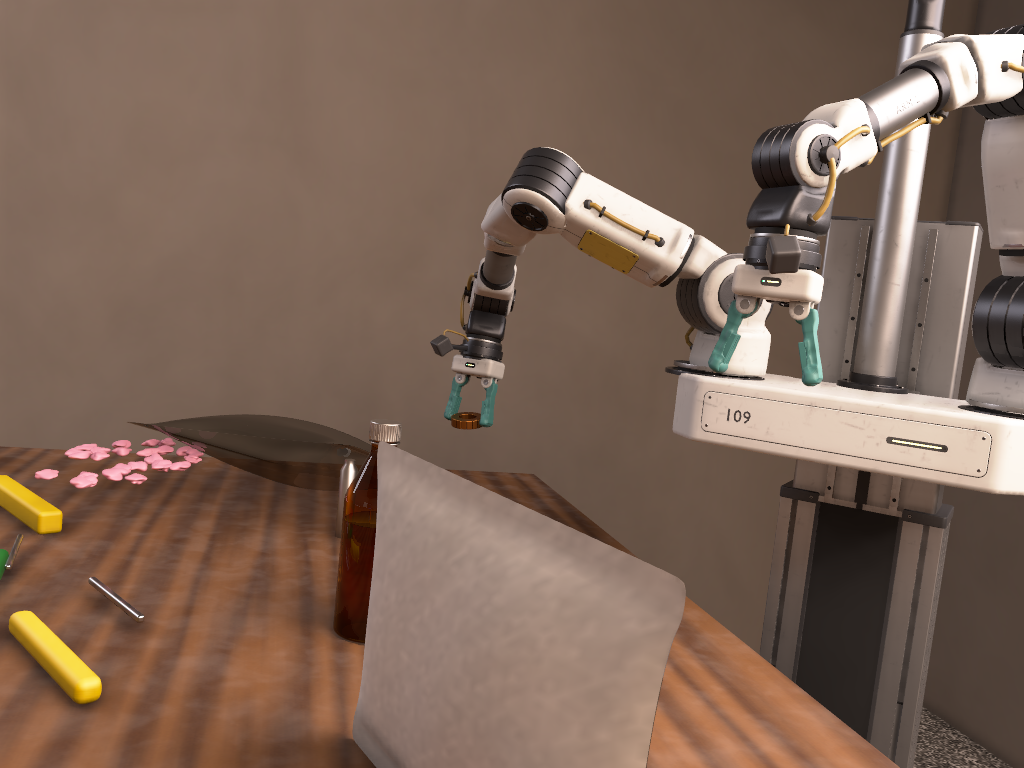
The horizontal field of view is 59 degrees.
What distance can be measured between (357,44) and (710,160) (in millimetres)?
1055

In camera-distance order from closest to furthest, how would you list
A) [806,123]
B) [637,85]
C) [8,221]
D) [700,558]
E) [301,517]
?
1. [806,123]
2. [301,517]
3. [8,221]
4. [637,85]
5. [700,558]

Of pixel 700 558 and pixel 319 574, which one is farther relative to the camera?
pixel 700 558

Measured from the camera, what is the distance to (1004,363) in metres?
1.025

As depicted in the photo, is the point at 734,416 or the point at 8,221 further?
the point at 8,221

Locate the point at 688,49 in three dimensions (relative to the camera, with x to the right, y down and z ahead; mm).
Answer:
(507, -961, 2618)

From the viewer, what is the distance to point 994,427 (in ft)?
3.132

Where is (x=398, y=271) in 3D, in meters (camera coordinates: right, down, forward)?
(-0.310, -0.307, 2.491)

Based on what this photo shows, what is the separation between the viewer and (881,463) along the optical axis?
3.321ft

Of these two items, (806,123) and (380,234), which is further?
(380,234)

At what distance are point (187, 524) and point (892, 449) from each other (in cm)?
90.9

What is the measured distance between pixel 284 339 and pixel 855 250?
1600 mm

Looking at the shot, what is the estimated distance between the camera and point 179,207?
2333 millimetres

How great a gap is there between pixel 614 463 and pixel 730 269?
5.332ft

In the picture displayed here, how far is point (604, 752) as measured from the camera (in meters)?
0.445

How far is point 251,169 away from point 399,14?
1.861 feet

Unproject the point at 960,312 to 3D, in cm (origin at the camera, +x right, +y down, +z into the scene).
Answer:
(59.0, -9.4, 119.9)

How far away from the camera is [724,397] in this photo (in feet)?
3.604

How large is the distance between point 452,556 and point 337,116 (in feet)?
6.710

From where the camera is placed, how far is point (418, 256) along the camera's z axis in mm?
2499

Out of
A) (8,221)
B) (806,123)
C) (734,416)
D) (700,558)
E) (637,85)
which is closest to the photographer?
(806,123)

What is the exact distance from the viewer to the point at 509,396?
261.2 cm

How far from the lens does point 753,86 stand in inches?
105.56
